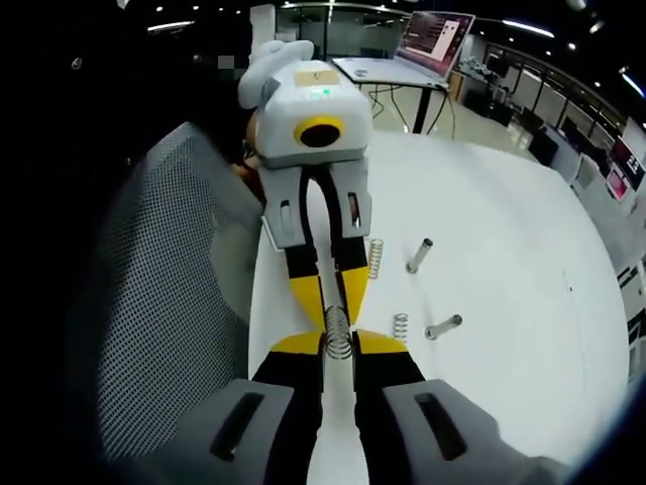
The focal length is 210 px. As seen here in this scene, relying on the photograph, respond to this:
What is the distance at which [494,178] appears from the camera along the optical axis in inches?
15.98

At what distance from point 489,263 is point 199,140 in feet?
1.426

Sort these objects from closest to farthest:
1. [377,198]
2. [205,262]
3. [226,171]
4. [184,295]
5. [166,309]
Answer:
[166,309] → [184,295] → [205,262] → [226,171] → [377,198]

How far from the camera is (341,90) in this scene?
89 millimetres

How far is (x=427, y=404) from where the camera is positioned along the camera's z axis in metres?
0.046

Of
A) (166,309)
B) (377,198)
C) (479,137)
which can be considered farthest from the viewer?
(479,137)

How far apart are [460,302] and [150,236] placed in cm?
35.0

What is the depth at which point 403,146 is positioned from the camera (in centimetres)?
45.1

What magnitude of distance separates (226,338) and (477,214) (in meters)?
0.439

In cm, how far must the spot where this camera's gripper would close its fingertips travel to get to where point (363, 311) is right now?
10.8

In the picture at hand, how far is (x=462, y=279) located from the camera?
0.249 metres

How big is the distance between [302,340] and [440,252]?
9.70 inches

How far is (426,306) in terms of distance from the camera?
0.749 feet

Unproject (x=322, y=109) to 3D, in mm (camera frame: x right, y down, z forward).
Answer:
(-4, -63, 91)

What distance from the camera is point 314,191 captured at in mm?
346

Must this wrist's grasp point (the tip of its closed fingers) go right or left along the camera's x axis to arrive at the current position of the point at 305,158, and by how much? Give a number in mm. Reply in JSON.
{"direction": "left", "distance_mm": 21}

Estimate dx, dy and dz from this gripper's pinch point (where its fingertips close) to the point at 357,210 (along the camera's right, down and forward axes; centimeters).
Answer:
(1.6, -8.3, 3.1)

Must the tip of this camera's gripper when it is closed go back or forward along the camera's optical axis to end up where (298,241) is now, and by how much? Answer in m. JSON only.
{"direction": "forward", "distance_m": 0.022}

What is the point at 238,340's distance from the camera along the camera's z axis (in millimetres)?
228

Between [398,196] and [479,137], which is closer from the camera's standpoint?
[398,196]

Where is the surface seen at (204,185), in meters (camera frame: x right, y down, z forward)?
(-0.152, -0.066, 0.220)

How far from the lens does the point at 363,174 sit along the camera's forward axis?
15.5 cm

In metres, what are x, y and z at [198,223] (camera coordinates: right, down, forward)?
(-0.149, -0.018, 0.208)

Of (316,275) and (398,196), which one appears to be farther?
(398,196)

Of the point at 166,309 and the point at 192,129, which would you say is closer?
the point at 166,309

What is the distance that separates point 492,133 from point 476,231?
3.846 meters

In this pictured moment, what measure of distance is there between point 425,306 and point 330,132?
0.706ft
